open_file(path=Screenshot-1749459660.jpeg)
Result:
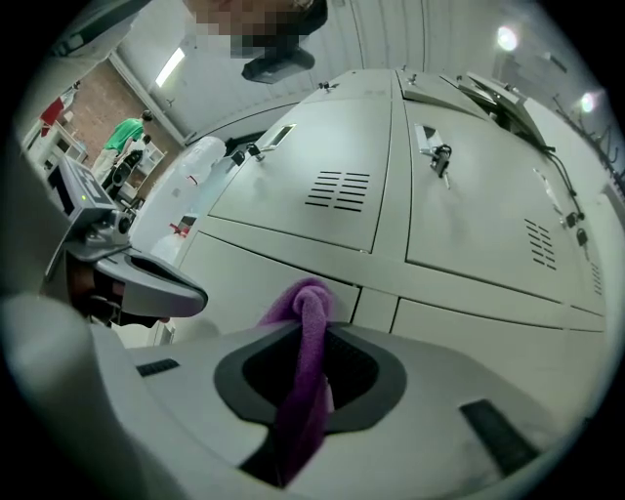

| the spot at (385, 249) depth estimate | 0.124 metres. |
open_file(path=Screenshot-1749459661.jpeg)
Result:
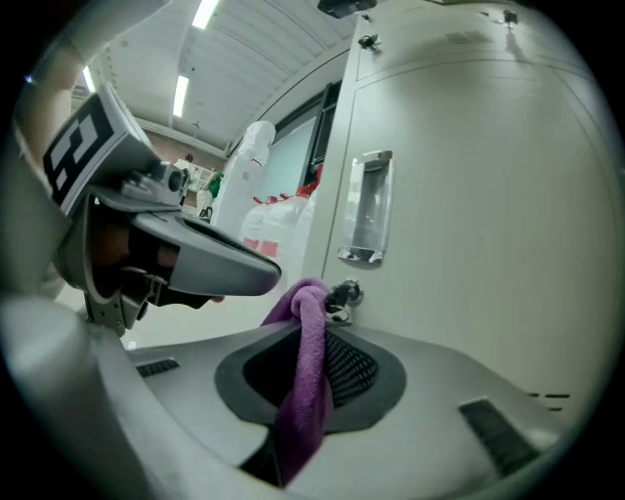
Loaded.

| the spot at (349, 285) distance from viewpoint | 0.114 metres. |
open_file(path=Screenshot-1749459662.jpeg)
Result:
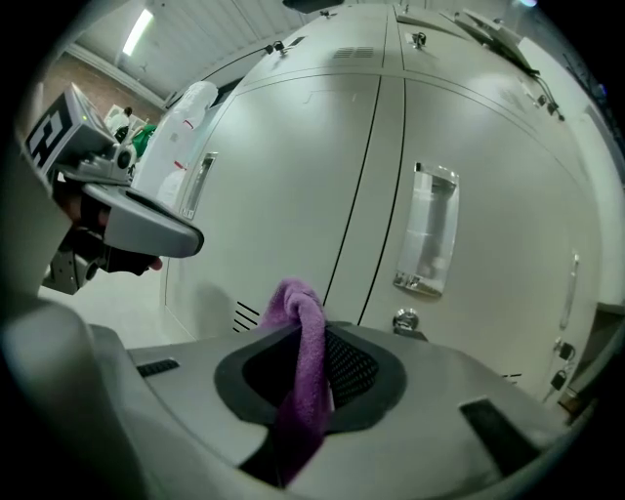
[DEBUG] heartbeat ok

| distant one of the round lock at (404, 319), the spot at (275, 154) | The spot at (275, 154). |
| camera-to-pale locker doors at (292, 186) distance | 0.132 metres. |
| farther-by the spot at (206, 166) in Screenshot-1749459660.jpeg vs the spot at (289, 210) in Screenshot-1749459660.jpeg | 0.815 metres. |
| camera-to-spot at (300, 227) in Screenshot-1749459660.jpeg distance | 0.158 metres. |
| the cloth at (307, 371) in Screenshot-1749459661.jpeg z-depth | 0.077 metres. |
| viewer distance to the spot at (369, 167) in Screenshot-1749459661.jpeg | 0.126 metres. |
